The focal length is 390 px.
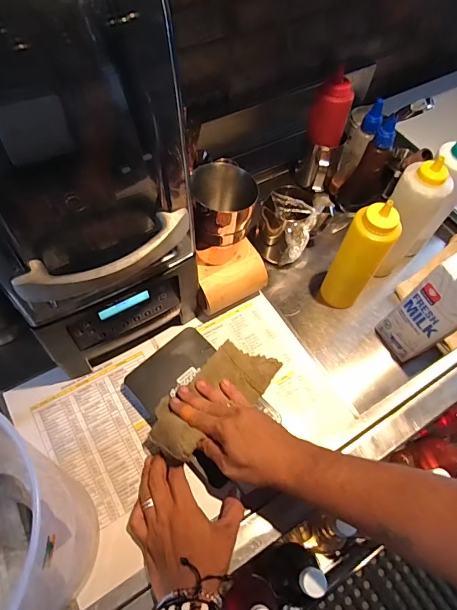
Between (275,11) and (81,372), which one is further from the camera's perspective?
(275,11)

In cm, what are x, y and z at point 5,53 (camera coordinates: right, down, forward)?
(-27.3, -30.7, 48.3)

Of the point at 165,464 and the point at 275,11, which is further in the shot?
the point at 275,11

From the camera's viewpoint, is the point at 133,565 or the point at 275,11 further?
the point at 275,11

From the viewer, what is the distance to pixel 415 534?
1.124 ft

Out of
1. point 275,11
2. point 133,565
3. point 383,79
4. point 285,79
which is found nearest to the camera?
point 133,565

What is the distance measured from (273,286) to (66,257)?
1.140 ft

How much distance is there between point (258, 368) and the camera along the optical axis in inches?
21.41

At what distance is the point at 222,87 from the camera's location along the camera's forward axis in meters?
0.704

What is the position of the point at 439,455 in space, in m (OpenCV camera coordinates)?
(0.427, 0.306, 0.800)

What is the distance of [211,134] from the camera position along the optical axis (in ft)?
2.512

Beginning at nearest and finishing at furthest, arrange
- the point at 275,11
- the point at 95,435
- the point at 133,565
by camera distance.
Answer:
1. the point at 133,565
2. the point at 95,435
3. the point at 275,11

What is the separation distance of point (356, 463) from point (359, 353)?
25.4 centimetres

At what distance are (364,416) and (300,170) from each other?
1.594 feet

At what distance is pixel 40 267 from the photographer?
1.228 ft

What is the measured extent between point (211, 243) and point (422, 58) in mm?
827

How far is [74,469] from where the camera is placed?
1.651 feet

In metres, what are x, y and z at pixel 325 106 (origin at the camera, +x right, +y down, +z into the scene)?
(0.163, -0.332, 0.662)

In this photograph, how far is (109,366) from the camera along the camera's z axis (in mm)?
576

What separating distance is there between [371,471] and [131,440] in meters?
0.301

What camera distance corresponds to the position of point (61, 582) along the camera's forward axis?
40.7 centimetres

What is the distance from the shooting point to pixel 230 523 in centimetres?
44.7

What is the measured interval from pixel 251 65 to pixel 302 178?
0.729 feet
